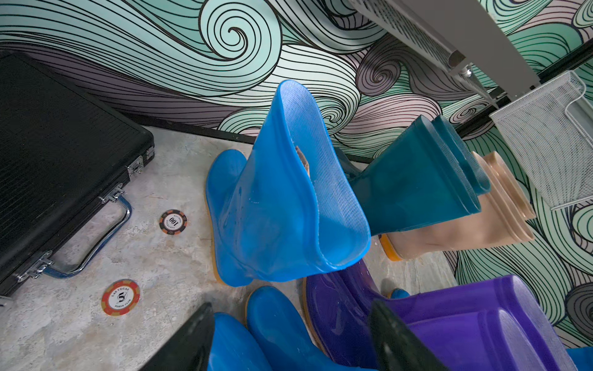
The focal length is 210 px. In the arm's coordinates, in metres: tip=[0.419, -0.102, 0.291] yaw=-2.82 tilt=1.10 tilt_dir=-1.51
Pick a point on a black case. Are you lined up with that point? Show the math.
Black case: at (58, 161)
Where the gripper would land if lowered straight down: (206, 325)
Error right in the picture ~ -0.220 m
Error up in the picture ~ 0.160 m
Picture right, in the arm's axes = (cos(yaw), sin(yaw)) = (cos(-2.82), sin(-2.82)) = (-0.949, -0.316)
Picture up, in the arm's axes = (-sin(yaw), cos(yaw)) = (0.316, -0.949)
Move = error right * picture right + error up * picture up = -0.220 * (-0.949, -0.316) + 0.160 * (0.316, -0.949) = (0.259, -0.082) m
New position = tip + move = (0.419, -0.102) + (0.259, -0.082) = (0.678, -0.184) m
Distance to move = sqrt(0.259**2 + (-0.082)**2) = 0.272 m
Lined up (within 0.02 m)? 0.272 >= 0.02, so no
